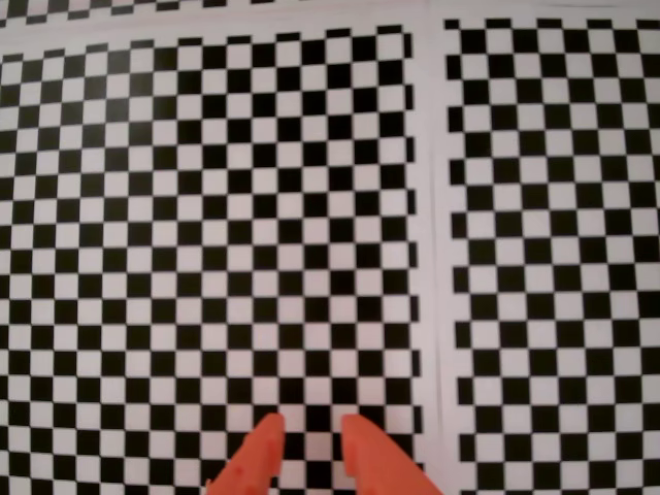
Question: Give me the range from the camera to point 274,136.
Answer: It's about 92 mm away.

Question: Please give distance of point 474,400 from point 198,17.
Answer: About 121 mm.

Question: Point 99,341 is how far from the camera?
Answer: 92 mm from the camera.

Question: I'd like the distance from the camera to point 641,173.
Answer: Looks like 88 mm.

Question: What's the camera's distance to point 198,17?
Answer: I'd say 95 mm.

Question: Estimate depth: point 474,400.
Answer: That's 87 mm.

